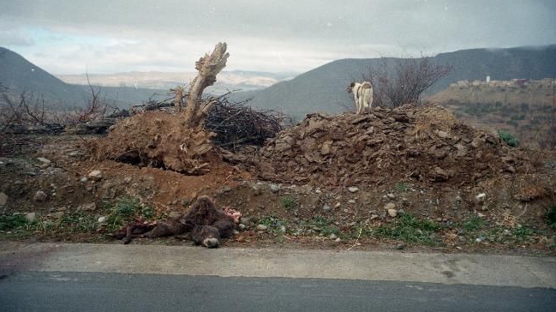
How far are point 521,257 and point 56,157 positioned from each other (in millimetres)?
7671

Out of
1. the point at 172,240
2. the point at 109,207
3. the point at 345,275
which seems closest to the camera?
the point at 345,275

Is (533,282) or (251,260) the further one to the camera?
(251,260)

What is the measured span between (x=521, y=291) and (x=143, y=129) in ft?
20.6

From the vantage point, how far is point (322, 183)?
738 centimetres

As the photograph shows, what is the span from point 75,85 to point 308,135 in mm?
61638

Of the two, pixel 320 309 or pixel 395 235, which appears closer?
pixel 320 309

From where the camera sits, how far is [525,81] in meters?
46.3

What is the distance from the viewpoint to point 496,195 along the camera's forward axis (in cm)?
659

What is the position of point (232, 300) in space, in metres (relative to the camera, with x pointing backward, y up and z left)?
(-3.83, -1.30, 0.41)

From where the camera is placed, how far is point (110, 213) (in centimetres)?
639

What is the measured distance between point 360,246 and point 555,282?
311 centimetres

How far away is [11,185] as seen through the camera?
685 cm

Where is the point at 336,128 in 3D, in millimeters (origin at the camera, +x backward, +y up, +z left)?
(-8513, 558, -1167)

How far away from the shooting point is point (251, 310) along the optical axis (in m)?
3.64

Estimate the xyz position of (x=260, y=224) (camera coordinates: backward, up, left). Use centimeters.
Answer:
(-620, -99, 25)

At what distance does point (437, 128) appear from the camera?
8160mm

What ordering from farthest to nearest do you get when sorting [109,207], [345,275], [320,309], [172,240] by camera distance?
[109,207] → [172,240] → [345,275] → [320,309]

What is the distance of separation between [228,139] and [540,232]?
6704 millimetres

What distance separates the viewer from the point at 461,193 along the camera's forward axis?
678cm

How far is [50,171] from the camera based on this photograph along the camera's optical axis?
7.24m

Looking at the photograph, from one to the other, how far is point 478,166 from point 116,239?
5.87m

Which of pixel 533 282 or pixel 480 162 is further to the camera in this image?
pixel 480 162
